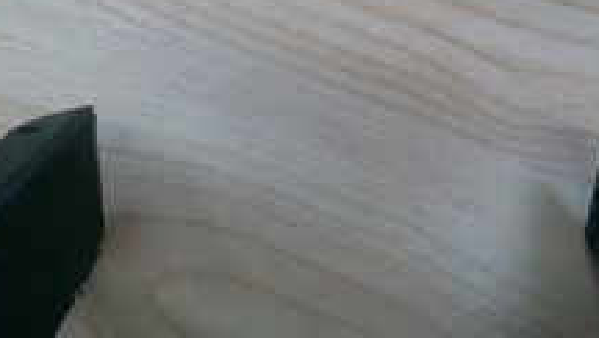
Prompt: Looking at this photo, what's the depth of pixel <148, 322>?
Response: 9.5 cm

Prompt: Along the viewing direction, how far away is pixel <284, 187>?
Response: 10.4 cm

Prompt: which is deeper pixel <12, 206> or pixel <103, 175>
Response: pixel <103, 175>

